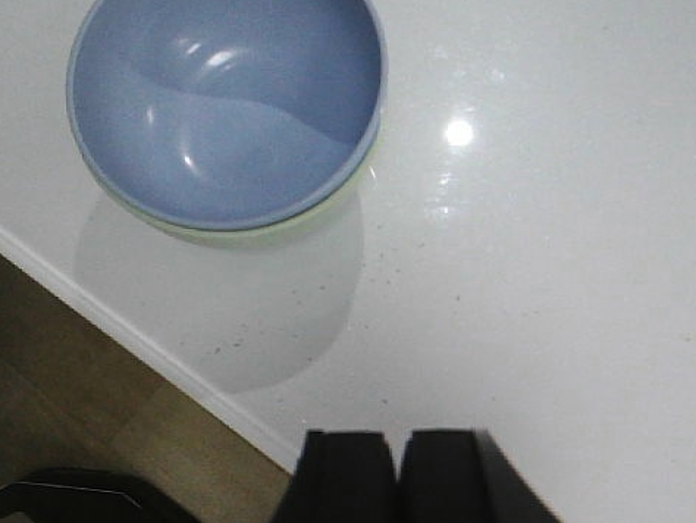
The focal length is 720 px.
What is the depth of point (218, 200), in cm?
34.0
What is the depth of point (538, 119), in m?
0.38
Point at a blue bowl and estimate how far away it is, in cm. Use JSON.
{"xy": [226, 84], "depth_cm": 35.6}
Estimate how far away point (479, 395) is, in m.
0.33
